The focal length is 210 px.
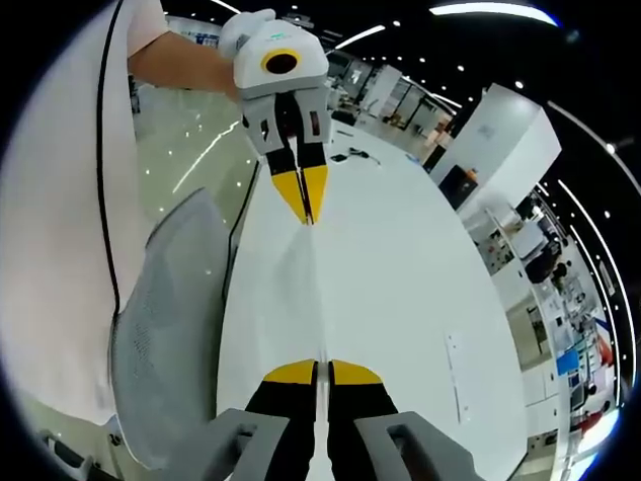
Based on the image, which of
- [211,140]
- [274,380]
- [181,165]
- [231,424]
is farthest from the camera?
[211,140]

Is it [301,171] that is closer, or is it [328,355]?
[301,171]

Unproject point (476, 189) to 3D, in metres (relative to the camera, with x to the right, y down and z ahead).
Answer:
(1.983, -0.694, 2.146)

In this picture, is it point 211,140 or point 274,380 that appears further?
point 211,140

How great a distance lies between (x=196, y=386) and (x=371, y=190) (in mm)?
871

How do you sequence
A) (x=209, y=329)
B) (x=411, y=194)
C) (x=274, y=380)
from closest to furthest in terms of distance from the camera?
(x=274, y=380), (x=209, y=329), (x=411, y=194)

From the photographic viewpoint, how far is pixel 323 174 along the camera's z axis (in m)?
0.175

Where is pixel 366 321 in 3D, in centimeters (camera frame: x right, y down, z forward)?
(10.2, 17.9, 44.3)

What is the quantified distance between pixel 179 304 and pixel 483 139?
3382 millimetres

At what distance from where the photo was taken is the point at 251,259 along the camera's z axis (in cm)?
44.3

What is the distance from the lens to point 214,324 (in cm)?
32.8

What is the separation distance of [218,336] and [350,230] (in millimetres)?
460

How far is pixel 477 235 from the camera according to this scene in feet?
7.959

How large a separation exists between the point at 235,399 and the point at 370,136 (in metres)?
1.841

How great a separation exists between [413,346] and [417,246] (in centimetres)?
39.8

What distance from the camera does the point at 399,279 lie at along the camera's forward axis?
0.574m

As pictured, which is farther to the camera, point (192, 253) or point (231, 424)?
point (192, 253)

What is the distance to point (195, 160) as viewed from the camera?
2.212 metres

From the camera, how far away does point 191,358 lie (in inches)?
9.35

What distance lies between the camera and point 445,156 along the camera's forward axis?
2.697 meters

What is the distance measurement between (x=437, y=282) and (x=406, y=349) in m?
0.317

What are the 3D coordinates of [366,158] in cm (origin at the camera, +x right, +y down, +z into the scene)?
(25.6, -46.8, 113.0)

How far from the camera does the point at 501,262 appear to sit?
2.093m
